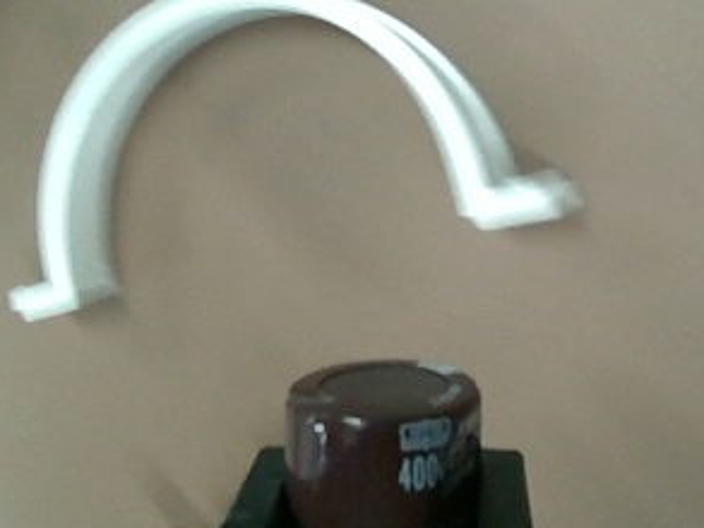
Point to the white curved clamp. (270, 1)
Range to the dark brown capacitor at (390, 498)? It's 5.2 in away.
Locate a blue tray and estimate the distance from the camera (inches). I can't see the blue tray here.
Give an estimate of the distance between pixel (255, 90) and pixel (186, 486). Close to 5.8 in.
